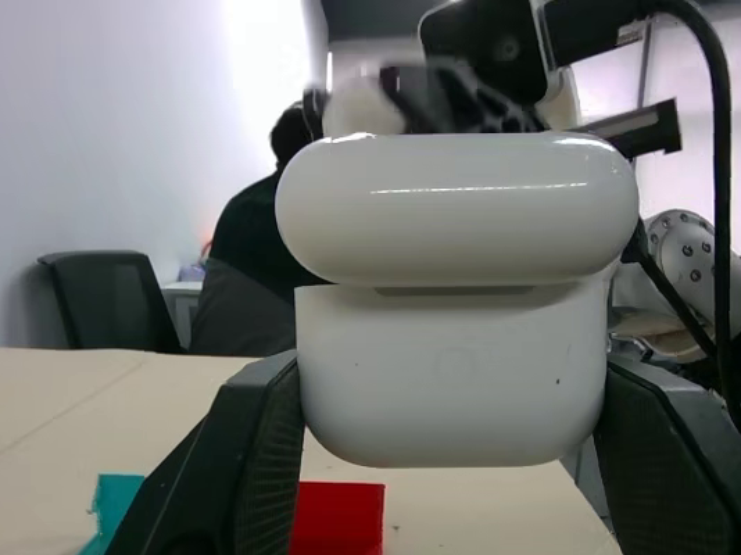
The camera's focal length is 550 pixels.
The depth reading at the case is 8 centimetres.
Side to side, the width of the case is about 5 centimetres.
